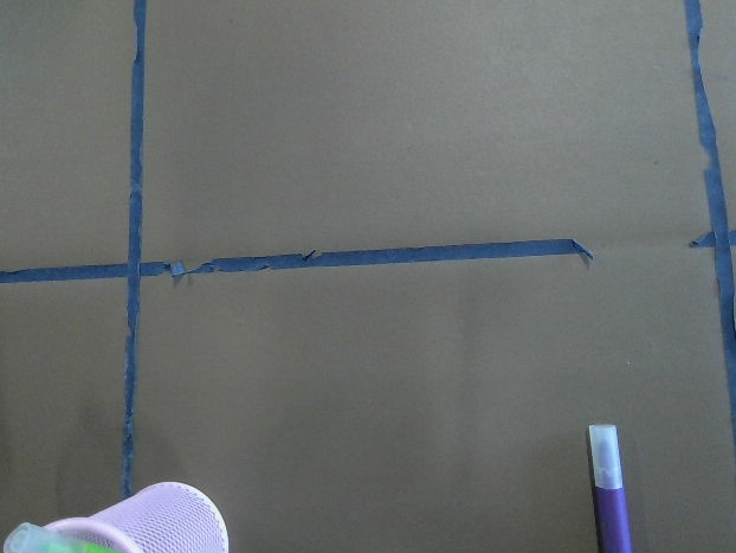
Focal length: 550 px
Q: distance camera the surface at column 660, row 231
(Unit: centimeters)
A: 35
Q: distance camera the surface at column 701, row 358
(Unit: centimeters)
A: 34
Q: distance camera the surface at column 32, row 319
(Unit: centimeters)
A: 40
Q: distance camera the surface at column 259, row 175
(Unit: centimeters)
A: 39
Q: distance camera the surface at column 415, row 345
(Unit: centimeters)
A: 36
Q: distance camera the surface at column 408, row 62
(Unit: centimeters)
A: 39
